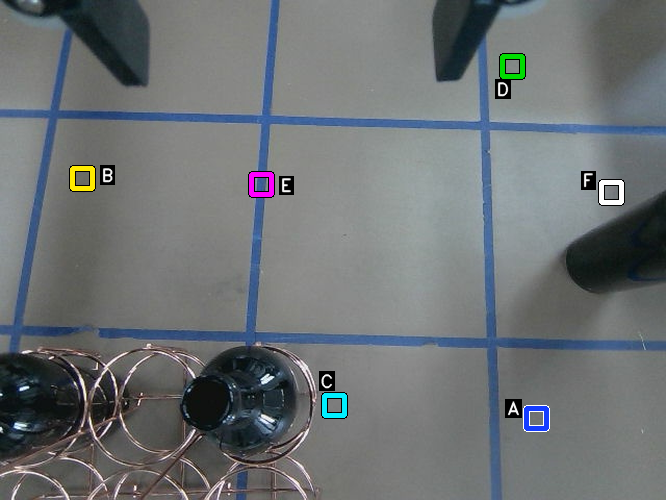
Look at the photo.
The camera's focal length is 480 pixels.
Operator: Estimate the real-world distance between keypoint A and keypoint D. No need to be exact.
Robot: About 39 cm.
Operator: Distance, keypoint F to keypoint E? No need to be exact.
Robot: About 38 cm.
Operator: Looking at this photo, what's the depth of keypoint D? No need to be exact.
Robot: About 55 cm.
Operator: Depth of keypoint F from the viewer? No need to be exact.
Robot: About 52 cm.
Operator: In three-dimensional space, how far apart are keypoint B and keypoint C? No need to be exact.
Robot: About 36 cm.
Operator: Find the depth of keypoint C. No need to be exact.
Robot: About 47 cm.
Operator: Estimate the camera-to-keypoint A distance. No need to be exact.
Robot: About 47 cm.
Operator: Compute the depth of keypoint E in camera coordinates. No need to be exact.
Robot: About 52 cm.
